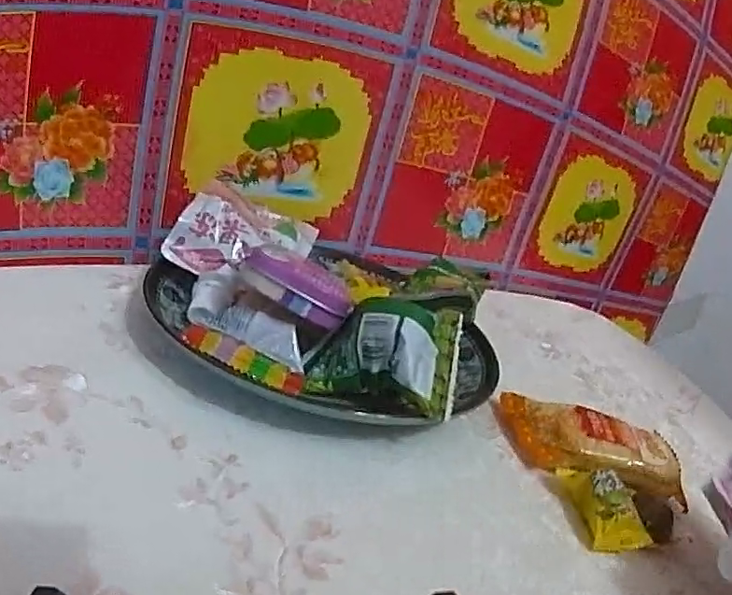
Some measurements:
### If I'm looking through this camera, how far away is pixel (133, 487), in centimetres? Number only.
16.3

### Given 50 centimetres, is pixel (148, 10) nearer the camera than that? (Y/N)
Y

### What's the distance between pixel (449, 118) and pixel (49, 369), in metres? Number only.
0.303

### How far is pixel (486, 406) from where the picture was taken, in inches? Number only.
11.1

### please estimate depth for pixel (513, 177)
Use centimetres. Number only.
43.7

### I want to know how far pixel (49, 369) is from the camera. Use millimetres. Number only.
203

